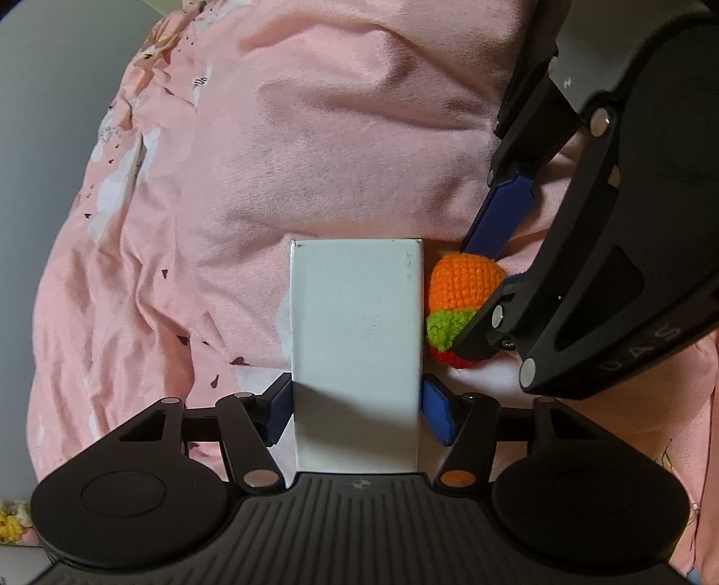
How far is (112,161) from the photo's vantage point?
0.454m

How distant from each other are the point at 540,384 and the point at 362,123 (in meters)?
0.100

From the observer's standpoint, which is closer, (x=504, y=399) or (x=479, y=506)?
(x=479, y=506)

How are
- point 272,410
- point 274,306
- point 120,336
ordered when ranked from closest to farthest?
point 272,410 < point 274,306 < point 120,336

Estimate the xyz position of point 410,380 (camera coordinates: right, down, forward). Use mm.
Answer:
(17, 28, 118)

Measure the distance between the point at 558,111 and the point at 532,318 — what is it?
6.5 cm

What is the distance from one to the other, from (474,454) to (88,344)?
0.462m

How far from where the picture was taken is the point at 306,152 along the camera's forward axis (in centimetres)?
11.5

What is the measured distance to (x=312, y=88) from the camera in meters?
0.103

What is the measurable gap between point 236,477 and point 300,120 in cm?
11.6

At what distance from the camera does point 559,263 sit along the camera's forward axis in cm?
6.0

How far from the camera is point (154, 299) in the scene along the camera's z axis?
0.274 m

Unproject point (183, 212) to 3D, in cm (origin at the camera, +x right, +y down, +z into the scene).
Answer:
(-9.1, -4.5, 14.9)

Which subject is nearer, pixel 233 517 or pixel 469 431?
pixel 233 517

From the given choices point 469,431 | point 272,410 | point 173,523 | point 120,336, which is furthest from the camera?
point 120,336

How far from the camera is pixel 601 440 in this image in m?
0.062

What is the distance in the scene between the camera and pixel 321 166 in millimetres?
117

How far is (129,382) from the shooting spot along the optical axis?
258 millimetres

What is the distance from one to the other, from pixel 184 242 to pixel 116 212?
33.1 cm

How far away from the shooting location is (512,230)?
4.56 inches

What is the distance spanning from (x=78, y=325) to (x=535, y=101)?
0.516 m

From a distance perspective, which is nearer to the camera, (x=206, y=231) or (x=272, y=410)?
(x=272, y=410)

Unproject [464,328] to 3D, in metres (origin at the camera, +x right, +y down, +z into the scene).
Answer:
(0.032, 0.008, 0.103)
